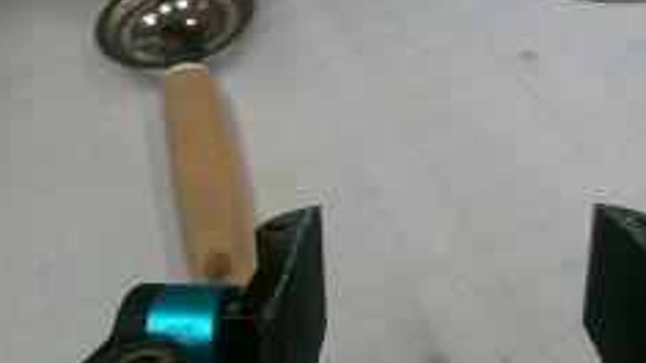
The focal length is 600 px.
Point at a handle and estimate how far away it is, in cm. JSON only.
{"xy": [213, 196], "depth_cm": 20.5}
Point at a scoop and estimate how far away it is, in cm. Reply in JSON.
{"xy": [180, 15], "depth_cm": 29.0}
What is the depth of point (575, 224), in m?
0.205
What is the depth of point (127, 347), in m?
0.072
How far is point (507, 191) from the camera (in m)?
0.216
